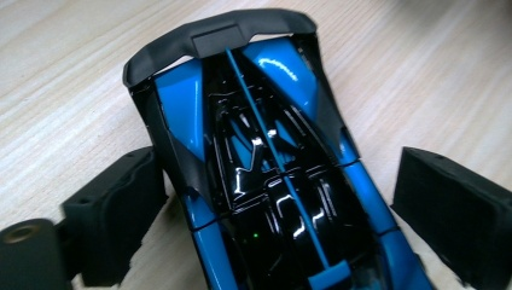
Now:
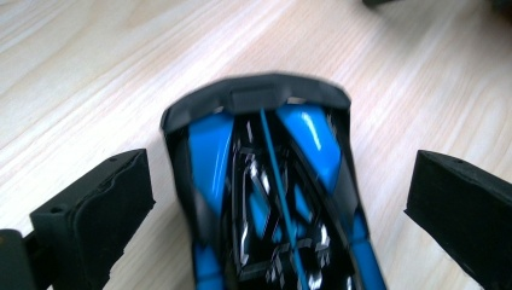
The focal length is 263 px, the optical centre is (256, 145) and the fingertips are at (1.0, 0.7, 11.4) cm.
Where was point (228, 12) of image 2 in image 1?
out of view
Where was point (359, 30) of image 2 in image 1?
[371, 6]
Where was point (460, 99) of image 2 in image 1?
[477, 84]
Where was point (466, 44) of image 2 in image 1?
[490, 26]
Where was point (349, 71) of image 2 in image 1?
[356, 49]
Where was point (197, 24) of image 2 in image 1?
out of view
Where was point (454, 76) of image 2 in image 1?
[473, 59]
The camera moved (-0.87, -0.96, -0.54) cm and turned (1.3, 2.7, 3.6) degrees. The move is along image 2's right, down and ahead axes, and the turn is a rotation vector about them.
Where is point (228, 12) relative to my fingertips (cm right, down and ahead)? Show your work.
Match in image 1: out of view, so can't triangulate
Depth ≈ 14.8 cm
Right of the camera = (x - centre x) * depth / focal length = (228 - 256) * 14.8 / 263 = -1.6 cm
Down from the camera = (y - centre y) * depth / focal length = (12 - 145) * 14.8 / 263 = -7.5 cm
From the fingertips = (right, down, depth) - fingertips = (-1.6, -7.5, 14.8) - (1.0, 0.7, 11.4) = (-2.6, -8.2, 3.4) cm
Would the fingertips close on that exact spot? no
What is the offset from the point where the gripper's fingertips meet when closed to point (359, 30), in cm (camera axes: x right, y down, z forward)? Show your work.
Match in image 1: (371, 6)
Lens distortion: small
With the camera's turn undone = (371, 6) rotated by (-1.3, -2.7, -3.6) degrees = (347, 10)
Disparity in y = 10 - 30 = -20 px
Pixels from centre = 10 - 145 = -135 px
Depth = (focal length * move down - pixels from centre * move ahead) / disparity = (263 * (-0.96) - (-135) * (-0.54)) / (-20) = (-252.48 - 72.9) / (-20) = -325.38 / (-20) = 16.3 cm
Right of the camera = (x - centre x) * depth / focal length = (359 - 256) * 16.3 / 263 = 6.4 cm
Down from the camera = (y - centre y) * depth / focal length = (30 - 145) * 16.3 / 263 = -7.1 cm
From the fingertips = (right, down, depth) - fingertips = (6.4, -7.1, 16.3) - (1.0, 0.7, 11.4) = (5.4, -7.8, 4.9) cm
Would the fingertips close on that exact spot? no
